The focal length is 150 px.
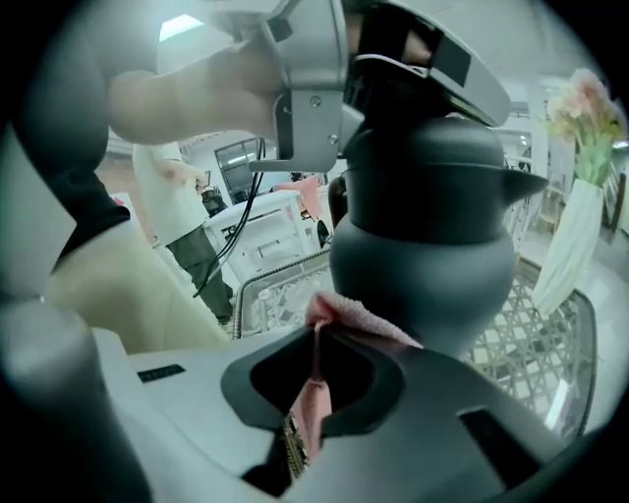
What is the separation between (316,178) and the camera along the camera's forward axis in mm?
1844

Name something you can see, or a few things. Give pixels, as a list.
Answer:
- kettle [422,245]

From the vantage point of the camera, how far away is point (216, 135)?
3208 millimetres

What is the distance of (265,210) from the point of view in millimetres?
849
